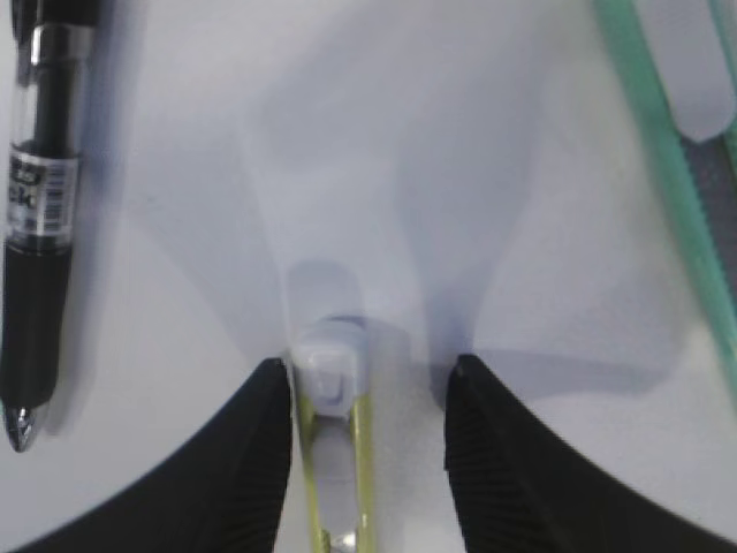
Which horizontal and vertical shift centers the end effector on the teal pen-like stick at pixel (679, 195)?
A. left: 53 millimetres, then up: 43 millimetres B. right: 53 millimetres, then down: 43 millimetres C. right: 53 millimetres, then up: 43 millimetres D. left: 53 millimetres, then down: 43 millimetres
C
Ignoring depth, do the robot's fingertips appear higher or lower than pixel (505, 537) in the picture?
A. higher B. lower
A
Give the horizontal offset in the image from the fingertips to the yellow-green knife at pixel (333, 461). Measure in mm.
left: 7 millimetres
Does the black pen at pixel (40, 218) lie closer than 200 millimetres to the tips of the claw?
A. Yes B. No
A
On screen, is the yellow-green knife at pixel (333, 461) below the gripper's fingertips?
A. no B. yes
B
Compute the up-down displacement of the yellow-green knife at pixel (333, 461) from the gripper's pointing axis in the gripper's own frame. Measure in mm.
down: 14 millimetres
